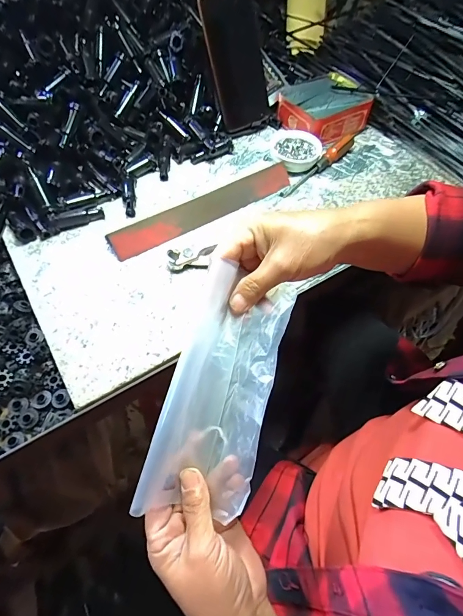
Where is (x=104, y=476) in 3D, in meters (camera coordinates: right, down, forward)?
(-0.307, 0.407, 0.872)

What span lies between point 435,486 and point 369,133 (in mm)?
546

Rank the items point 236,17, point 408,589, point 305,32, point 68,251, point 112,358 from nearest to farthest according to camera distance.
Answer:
1. point 408,589
2. point 112,358
3. point 68,251
4. point 236,17
5. point 305,32

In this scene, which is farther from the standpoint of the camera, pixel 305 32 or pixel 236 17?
pixel 305 32

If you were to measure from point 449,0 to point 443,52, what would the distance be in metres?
0.081

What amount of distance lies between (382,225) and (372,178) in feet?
0.931

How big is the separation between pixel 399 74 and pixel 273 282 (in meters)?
0.495

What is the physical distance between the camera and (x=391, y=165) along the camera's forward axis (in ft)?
1.806

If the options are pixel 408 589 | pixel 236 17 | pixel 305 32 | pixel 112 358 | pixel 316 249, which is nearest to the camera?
pixel 408 589

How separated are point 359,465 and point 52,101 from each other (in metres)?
0.574

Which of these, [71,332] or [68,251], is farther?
[68,251]

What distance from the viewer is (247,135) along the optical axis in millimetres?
579

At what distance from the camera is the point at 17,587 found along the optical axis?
85.1 cm

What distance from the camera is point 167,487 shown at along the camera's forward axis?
10.77 inches

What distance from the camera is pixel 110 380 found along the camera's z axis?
0.358 meters

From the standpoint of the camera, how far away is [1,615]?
2.811ft

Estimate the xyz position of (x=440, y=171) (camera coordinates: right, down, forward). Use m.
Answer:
(0.313, -0.205, 0.541)

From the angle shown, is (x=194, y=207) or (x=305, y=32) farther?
(x=305, y=32)

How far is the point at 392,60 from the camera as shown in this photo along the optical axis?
1.896 ft

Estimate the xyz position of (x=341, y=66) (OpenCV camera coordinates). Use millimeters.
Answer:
(190, -417, 623)

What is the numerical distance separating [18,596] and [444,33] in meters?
1.412

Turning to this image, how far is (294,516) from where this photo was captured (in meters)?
0.393

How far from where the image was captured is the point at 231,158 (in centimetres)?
55.2
